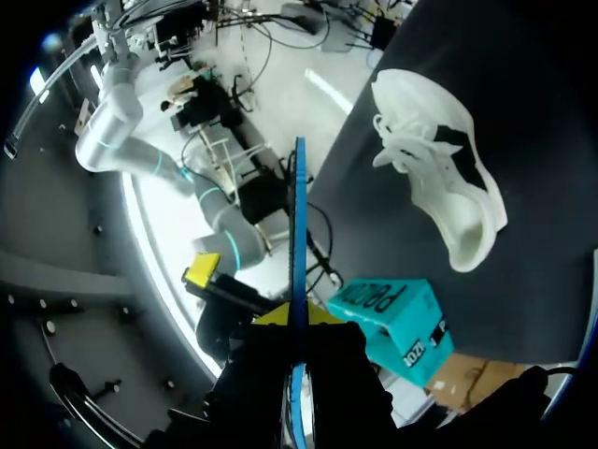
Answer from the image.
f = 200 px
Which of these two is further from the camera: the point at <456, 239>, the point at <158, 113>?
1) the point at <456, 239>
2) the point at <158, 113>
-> 2)
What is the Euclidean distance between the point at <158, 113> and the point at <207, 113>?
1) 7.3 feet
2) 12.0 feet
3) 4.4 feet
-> 1)
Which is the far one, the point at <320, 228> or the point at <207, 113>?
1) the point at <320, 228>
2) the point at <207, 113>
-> 2)
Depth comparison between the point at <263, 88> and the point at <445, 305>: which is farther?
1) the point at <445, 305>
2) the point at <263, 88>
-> 2)
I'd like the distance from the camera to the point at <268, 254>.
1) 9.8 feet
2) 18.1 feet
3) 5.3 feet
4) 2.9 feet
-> 1)
